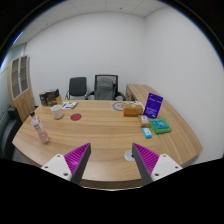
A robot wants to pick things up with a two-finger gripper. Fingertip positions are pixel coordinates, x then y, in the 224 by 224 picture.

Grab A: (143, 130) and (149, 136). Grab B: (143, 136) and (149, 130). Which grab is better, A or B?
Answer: B

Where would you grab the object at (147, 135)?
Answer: [[142, 136], [152, 135]]

